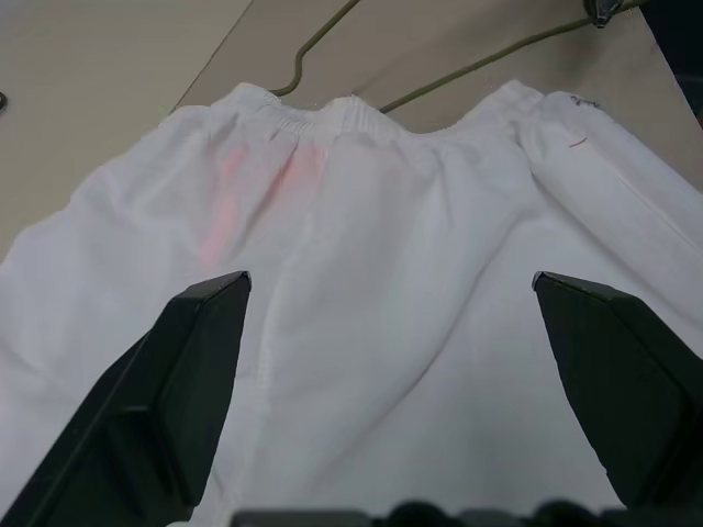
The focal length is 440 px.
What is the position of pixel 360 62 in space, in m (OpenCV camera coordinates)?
(0.009, -0.168, 0.354)

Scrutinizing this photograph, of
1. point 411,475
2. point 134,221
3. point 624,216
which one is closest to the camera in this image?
point 411,475

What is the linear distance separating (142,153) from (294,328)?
0.19m

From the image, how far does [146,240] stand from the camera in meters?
0.25

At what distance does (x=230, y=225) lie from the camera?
0.24 meters

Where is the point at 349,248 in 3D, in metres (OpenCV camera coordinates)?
(0.000, -0.008, 0.196)

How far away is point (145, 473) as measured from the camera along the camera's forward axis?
62 mm

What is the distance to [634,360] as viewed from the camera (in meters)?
0.07

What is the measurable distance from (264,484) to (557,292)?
0.12 m

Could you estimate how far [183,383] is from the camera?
6.7 cm

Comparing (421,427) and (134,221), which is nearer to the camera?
(421,427)

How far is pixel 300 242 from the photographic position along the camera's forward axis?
0.20m

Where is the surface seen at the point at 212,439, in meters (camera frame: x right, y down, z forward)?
(-0.025, 0.032, 0.078)

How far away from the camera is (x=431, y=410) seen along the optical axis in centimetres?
16.6

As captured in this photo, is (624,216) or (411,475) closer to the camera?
(411,475)

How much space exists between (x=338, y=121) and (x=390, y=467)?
208mm

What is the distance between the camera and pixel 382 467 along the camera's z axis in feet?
0.51

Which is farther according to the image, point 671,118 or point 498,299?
point 671,118

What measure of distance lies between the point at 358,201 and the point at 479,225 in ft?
0.19

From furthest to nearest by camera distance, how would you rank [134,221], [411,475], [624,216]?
1. [134,221]
2. [624,216]
3. [411,475]

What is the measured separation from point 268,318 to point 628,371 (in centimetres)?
14.2

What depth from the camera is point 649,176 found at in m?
0.20

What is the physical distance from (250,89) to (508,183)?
8.01 inches
